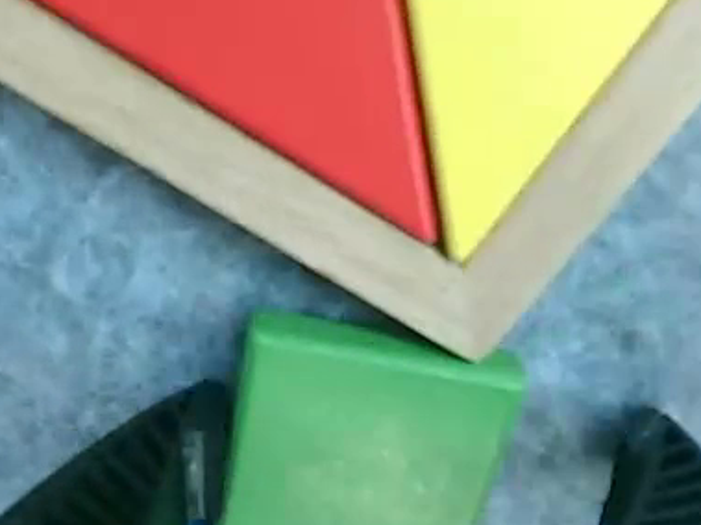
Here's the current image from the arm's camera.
- What is the distance between the camera and the spot at 589,248? (Unit: centimetres)
- 11.0 cm.
- What is the depth value of the tray @ 89,82? (Unit: centimetres)
- 8.9 cm.
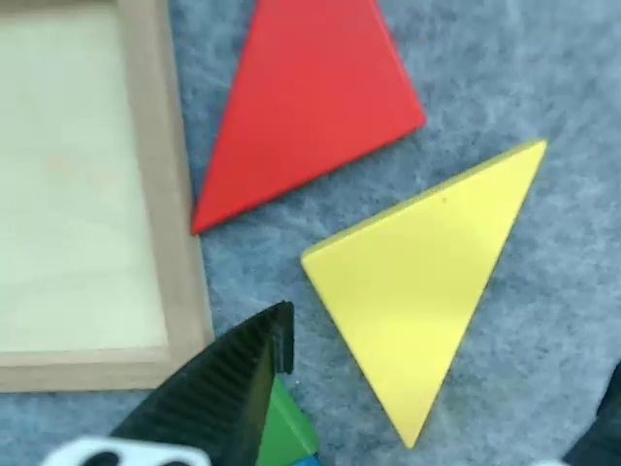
- What is the distance between the camera and the spot at 14,331? (Unit: centimetres)
- 13.5 cm.
- What is the depth value of the yellow triangle @ 427,282? (Unit: centimetres)
- 11.5 cm.
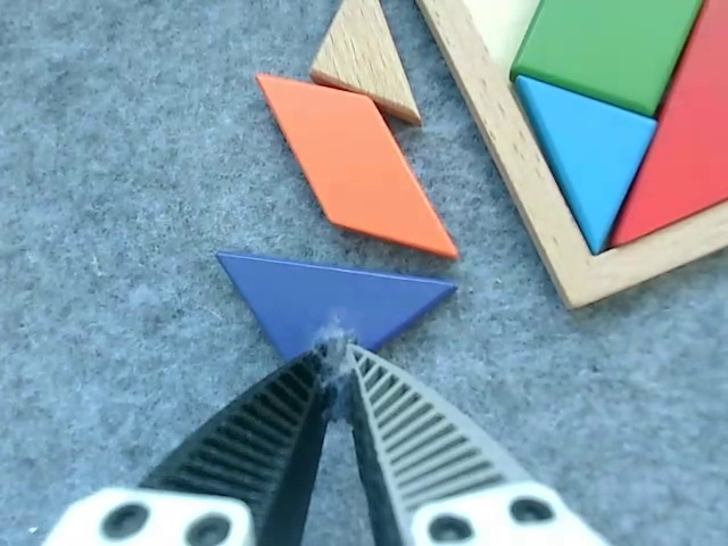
- What is the distance between the camera and the light blue triangle @ 592,148? (Unit: centimetres)
- 12.5 cm.
- What is the depth value of the orange parallelogram @ 355,166? (Unit: centimetres)
- 13.5 cm.
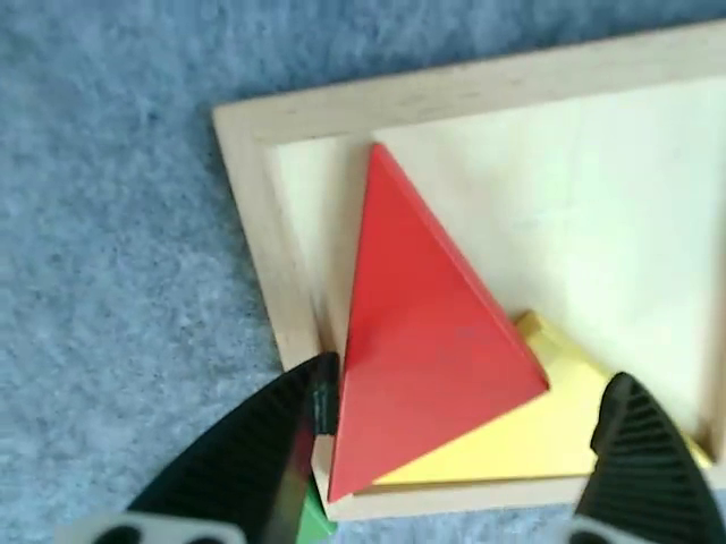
- What is the distance between the camera and the square wooden tray @ 255,238? (Unit: centimetres)
- 11.6 cm.
- What is the depth value of the spot at 488,178? (Unit: centimetres)
- 11.4 cm.
